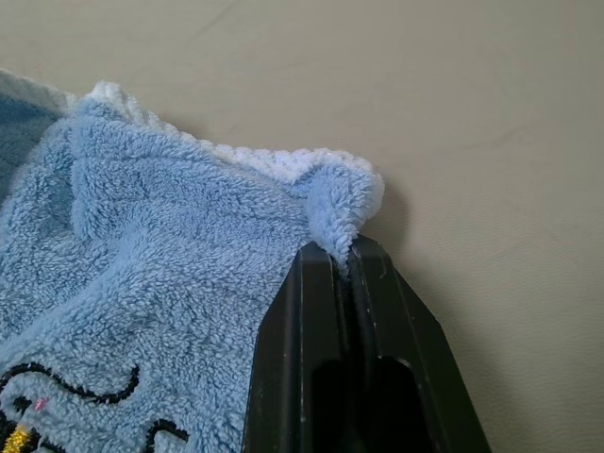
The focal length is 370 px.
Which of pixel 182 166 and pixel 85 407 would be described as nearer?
pixel 85 407

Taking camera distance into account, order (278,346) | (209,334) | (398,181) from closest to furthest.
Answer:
(278,346) < (209,334) < (398,181)

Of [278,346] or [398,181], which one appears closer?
[278,346]

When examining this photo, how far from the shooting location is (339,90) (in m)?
0.146

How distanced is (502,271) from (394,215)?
0.110ft

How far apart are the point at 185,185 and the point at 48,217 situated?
0.043 m

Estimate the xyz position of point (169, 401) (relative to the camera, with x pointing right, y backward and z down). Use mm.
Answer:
(-28, -80, 38)

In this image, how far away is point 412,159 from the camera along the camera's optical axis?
0.412 feet

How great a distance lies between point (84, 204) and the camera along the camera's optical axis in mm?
107

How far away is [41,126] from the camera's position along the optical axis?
119mm

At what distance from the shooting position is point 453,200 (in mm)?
116

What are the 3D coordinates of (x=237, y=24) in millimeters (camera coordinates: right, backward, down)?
(-29, -177, -97)

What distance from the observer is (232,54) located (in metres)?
0.166

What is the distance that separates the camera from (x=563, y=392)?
85 millimetres

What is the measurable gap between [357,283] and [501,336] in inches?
1.83

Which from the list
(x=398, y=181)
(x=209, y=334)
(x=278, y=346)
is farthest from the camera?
(x=398, y=181)

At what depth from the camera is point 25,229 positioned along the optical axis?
104 mm

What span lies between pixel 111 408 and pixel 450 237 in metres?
0.097

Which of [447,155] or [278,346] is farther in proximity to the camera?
[447,155]

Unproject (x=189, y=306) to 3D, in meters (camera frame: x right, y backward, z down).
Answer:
(-0.026, -0.089, 0.019)

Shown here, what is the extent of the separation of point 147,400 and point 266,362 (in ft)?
0.119

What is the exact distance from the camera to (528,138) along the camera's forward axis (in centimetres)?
12.5

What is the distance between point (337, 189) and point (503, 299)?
0.173 ft
